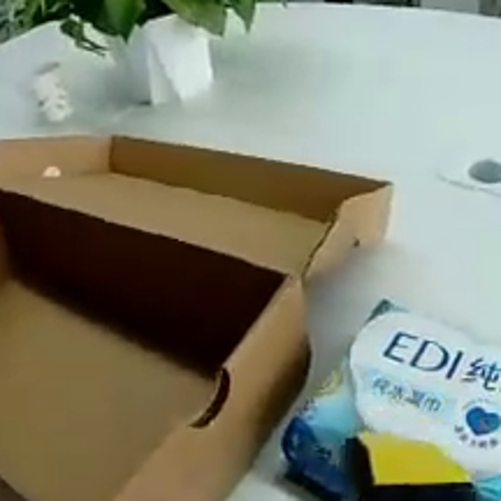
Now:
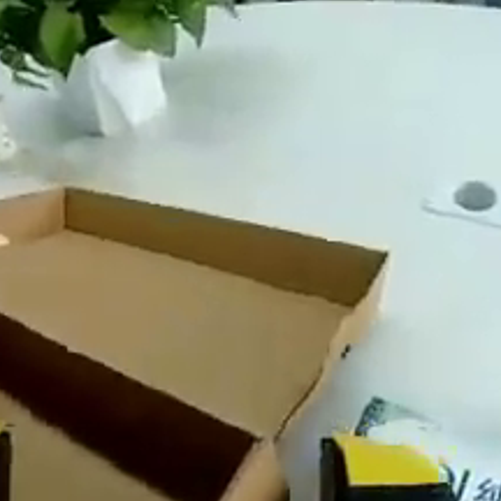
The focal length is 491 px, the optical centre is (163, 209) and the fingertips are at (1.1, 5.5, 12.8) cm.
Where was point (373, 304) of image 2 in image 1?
[380, 213]
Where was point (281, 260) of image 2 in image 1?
[302, 193]
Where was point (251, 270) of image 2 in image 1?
[275, 201]
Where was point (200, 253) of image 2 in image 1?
[235, 192]
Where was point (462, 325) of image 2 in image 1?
[465, 265]
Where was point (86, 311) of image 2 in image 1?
[132, 221]
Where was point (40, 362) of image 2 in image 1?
[82, 262]
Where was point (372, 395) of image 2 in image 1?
[382, 297]
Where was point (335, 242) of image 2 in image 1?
[347, 175]
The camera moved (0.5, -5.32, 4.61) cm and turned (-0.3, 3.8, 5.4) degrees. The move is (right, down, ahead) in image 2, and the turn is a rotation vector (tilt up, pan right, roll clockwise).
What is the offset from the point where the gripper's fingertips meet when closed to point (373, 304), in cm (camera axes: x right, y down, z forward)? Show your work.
Same point in image 1: (380, 213)
Lens distortion: too large to triangulate
Depth ≈ 27.5 cm
Right of the camera ≈ 12.7 cm
Down from the camera ≈ 5.8 cm
Offset = (right, down, depth) - fingertips = (12.7, 5.8, 27.5) - (1.1, 5.5, 12.8) = (11.6, 0.3, 14.7) cm
Would the fingertips close on that exact spot? no
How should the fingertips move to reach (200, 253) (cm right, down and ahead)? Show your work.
Same point in image 1: (235, 192)
Lens distortion: small
With the camera's turn undone = (235, 192) rotated by (0.3, -3.8, -5.4) degrees = (200, 184)
Parallax in y = 184 - 253 = -69 px
Pixels from centre = 184 - 209 = -25 px
Depth = (focal length · move down - pixels from centre · move ahead) / parallax = (491 · (-5.32) - (-25) · 4.61) / (-69) = (-2612.12 - (-115.25)) / (-69) = -2496.87 / (-69) = 36.2 cm
Right of the camera = (x - centre x) · depth / focal length = (200 - 163) · 36.2 / 491 = 2.7 cm
Down from the camera = (y - centre y) · depth / focal length = (253 - 209) · 36.2 / 491 = 3.2 cm
Offset = (right, down, depth) - fingertips = (2.7, 3.2, 36.2) - (1.1, 5.5, 12.8) = (1.6, -2.3, 23.4) cm
Would the fingertips close on that exact spot? no
